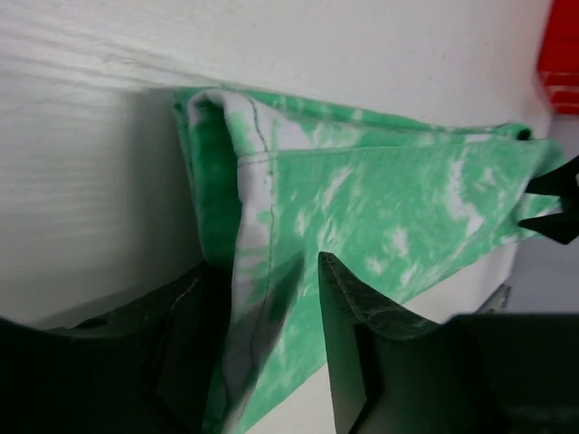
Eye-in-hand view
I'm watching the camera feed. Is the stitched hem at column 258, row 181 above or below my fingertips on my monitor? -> Above.
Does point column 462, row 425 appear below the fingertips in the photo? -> Yes.
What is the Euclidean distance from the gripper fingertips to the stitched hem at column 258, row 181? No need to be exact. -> Approx. 2 inches.
